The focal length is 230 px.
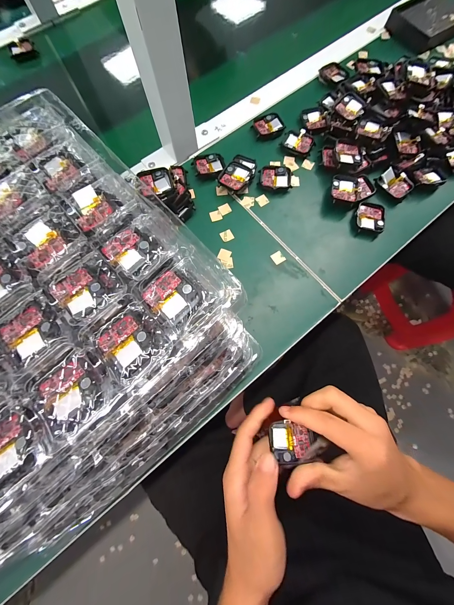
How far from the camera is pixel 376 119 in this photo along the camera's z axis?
319mm

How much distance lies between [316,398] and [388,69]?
19.77 inches

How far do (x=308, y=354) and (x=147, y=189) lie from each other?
0.505m

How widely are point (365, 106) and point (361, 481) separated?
1.485 feet

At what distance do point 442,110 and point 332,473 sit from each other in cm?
50.1

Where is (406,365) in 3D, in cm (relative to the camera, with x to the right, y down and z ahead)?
(74.4, 26.0, 96.9)

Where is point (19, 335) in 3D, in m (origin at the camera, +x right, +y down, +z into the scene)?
(-0.157, 0.025, 0.177)

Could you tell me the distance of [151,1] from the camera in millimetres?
203

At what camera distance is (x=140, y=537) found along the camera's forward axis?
31.15 inches

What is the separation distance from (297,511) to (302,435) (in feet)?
0.523

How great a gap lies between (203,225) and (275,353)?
0.193 m

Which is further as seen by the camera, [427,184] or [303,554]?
[427,184]

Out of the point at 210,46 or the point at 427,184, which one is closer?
the point at 427,184

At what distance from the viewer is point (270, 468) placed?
0.198 metres

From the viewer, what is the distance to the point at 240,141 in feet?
1.184

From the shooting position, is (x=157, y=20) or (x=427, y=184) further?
(x=427, y=184)

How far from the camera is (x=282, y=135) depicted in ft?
1.159

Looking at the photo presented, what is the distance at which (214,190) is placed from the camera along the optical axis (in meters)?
0.335

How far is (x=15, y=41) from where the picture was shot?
430 millimetres

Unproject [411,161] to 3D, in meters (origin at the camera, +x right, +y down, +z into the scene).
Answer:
(0.254, -0.194, 0.322)

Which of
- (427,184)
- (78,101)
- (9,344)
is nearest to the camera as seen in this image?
(9,344)

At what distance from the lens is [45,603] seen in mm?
754

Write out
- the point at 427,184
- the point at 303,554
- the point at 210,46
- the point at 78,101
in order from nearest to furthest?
the point at 303,554 → the point at 427,184 → the point at 78,101 → the point at 210,46
